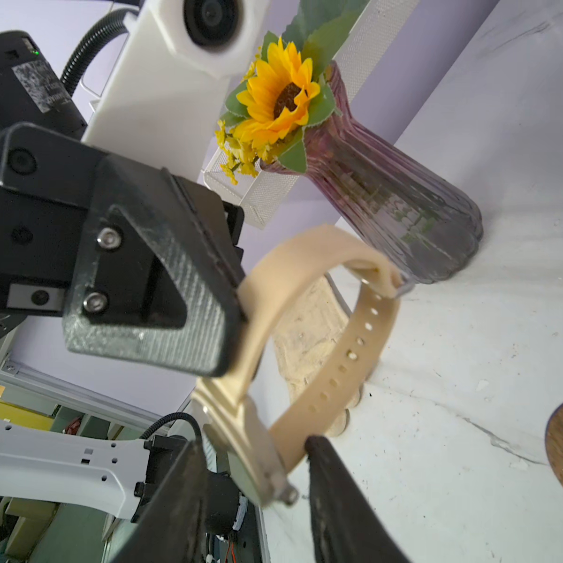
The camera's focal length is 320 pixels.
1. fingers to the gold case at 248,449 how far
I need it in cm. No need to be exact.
Roughly 3 centimeters.
